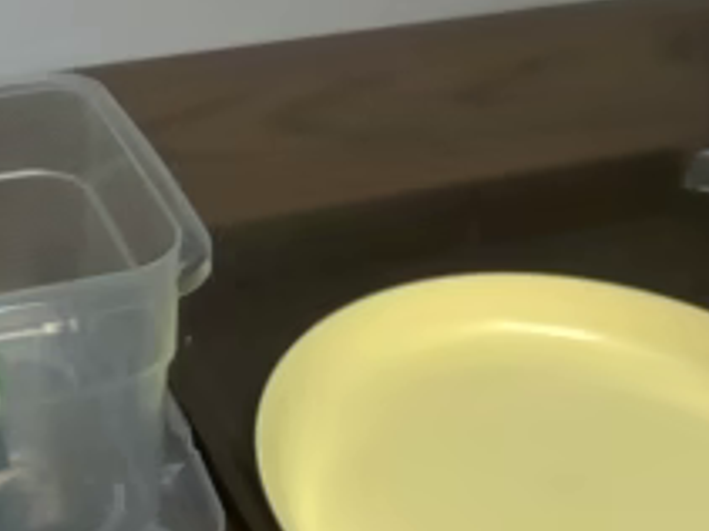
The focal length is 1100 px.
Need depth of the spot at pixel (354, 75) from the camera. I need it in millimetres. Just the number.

615

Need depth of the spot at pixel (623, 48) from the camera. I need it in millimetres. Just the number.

671

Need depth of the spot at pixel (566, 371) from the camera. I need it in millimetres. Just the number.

396

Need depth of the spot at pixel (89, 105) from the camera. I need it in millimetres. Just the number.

326

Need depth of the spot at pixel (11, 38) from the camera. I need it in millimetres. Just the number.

576

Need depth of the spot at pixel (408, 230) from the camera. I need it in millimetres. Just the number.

465

